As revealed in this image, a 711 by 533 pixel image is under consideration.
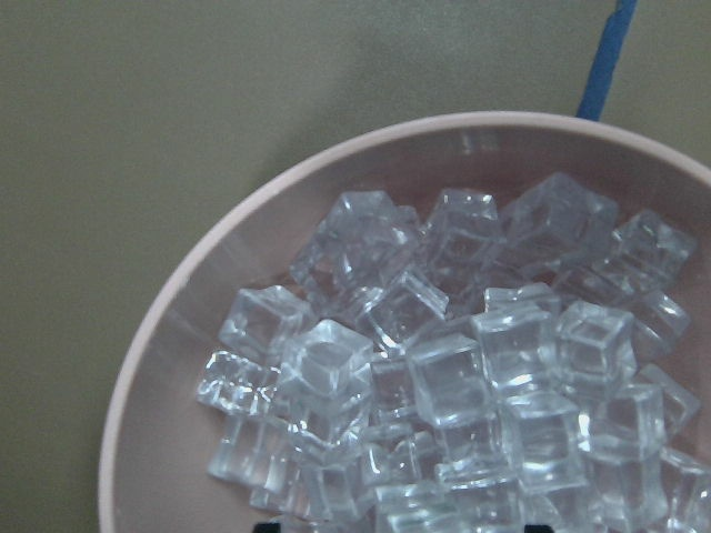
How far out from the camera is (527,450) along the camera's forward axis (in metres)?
0.161

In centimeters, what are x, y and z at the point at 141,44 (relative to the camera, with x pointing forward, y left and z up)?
(21.9, 9.2, 9.4)

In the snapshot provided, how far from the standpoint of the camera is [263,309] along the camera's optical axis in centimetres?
16.7

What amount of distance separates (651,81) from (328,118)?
0.454ft

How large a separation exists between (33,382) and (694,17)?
1.078 ft

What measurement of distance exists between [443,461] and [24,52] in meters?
0.237

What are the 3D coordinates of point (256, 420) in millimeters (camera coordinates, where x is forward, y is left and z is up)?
(175, 34, -53)

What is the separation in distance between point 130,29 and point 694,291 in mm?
238

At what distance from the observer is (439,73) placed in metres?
0.218

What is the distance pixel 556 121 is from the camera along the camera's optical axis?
0.122 meters

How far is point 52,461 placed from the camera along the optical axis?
232mm

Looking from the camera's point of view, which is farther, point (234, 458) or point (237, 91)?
point (237, 91)

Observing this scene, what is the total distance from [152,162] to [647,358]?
20.6 cm

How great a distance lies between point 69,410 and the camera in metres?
0.230

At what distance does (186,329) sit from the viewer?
14.5cm

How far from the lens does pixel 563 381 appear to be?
16.3cm

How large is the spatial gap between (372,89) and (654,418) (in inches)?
6.38

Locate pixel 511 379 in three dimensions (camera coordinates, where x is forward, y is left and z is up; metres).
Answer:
(0.163, -0.049, -0.036)

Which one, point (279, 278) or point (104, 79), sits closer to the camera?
point (279, 278)

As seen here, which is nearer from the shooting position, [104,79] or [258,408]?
[258,408]

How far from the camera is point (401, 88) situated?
0.219 m
